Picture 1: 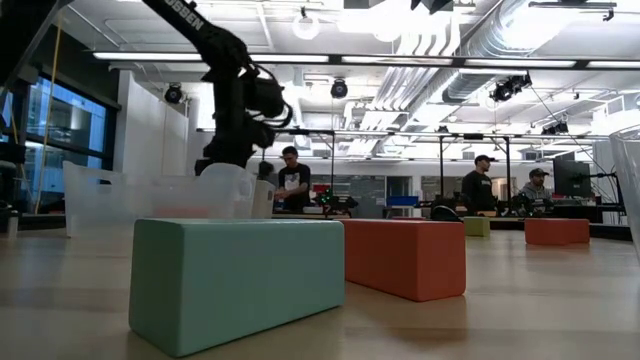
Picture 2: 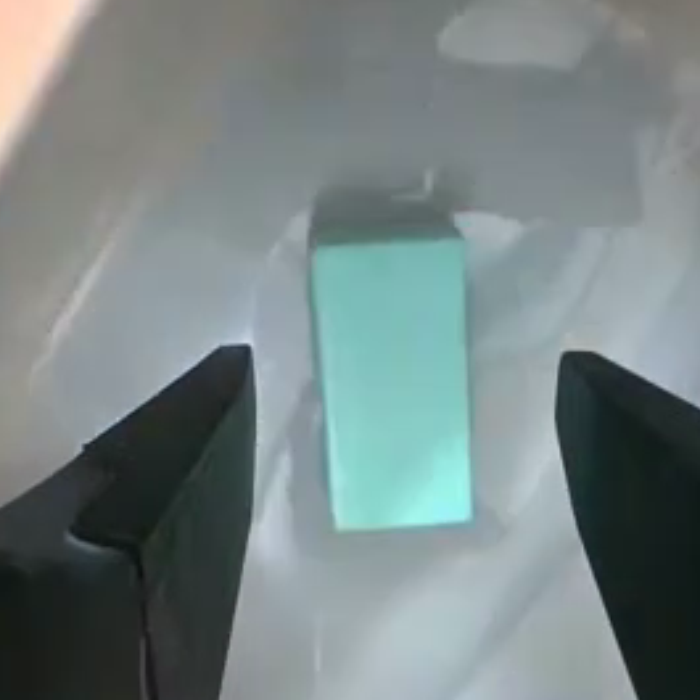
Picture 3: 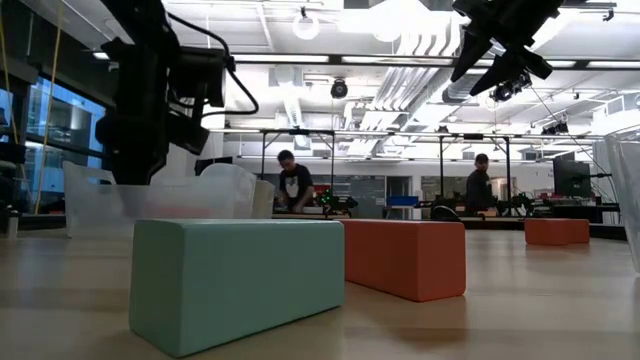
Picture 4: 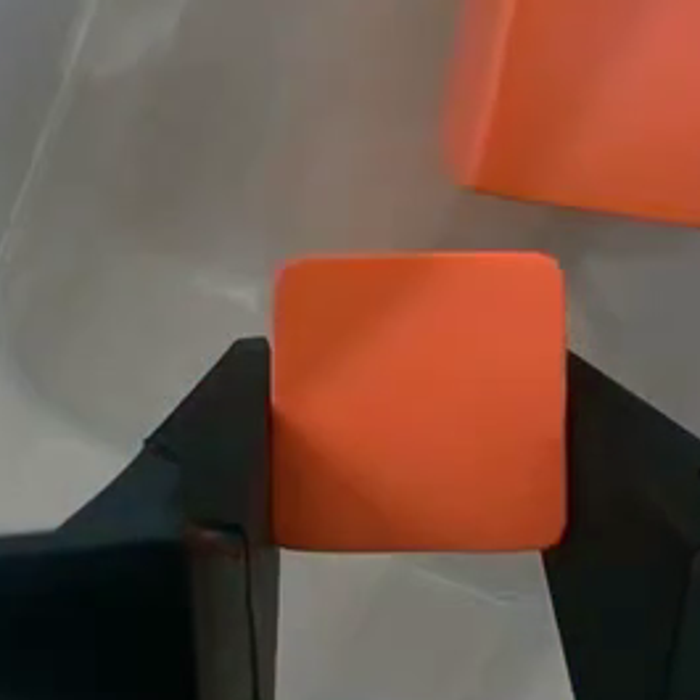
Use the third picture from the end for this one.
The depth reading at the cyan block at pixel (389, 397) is 7 inches.
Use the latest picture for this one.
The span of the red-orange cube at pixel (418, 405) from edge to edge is 1 inch.
